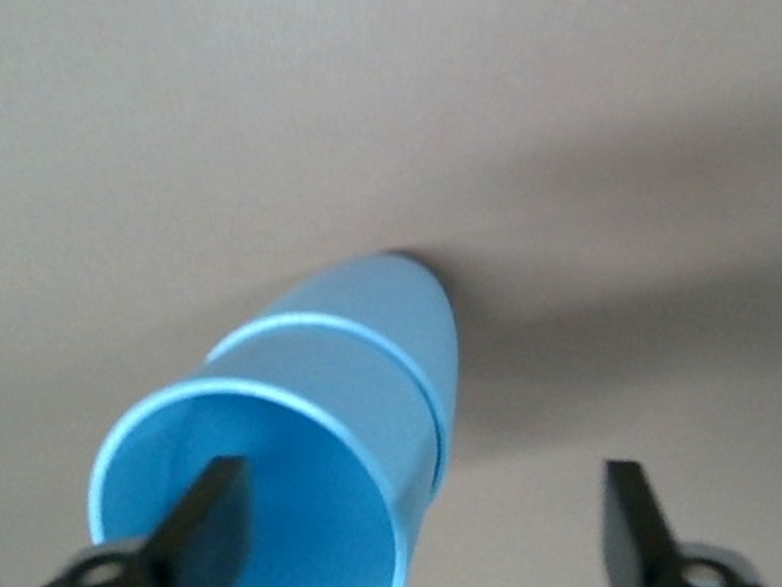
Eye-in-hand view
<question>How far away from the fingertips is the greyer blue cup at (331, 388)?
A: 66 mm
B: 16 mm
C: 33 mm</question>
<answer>C</answer>
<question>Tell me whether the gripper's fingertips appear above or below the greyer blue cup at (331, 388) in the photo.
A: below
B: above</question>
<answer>A</answer>
